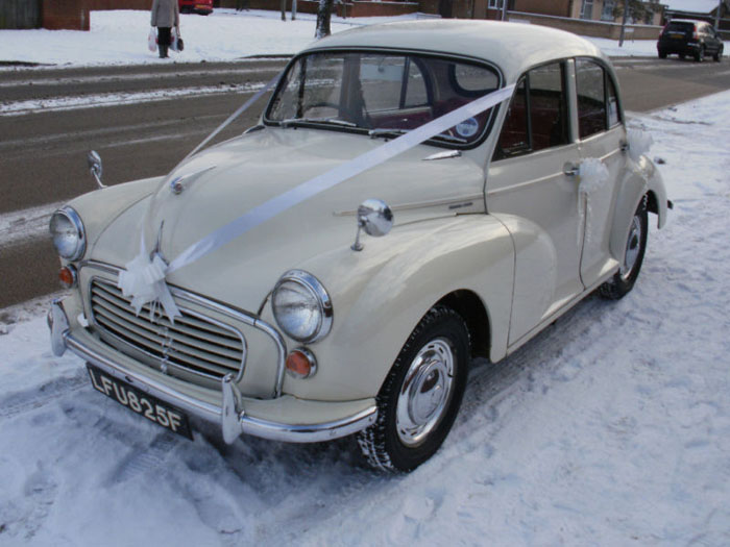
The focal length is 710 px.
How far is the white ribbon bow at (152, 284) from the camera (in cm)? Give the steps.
Endpoints: (141, 237), (172, 321)
True size ~ 35.8 cm
Apparent size = sqrt((172 - 141)**2 + (321 - 237)**2) = 90 px
Depth = focal length * true size / apparent size = 710 * 35.8 / 90 = 282.4 cm
